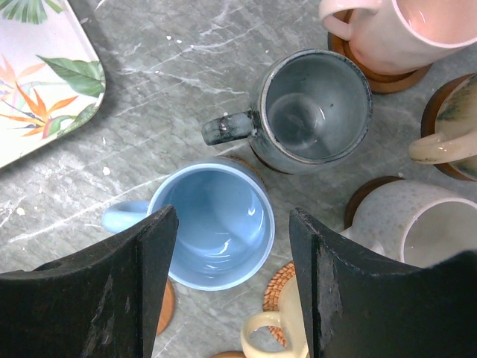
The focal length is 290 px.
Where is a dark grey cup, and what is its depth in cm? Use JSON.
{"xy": [308, 117], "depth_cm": 28.4}
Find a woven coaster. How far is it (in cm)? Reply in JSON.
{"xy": [285, 272], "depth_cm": 29.8}
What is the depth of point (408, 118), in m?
0.300
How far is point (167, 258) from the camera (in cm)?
13.3
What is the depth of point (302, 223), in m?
0.119
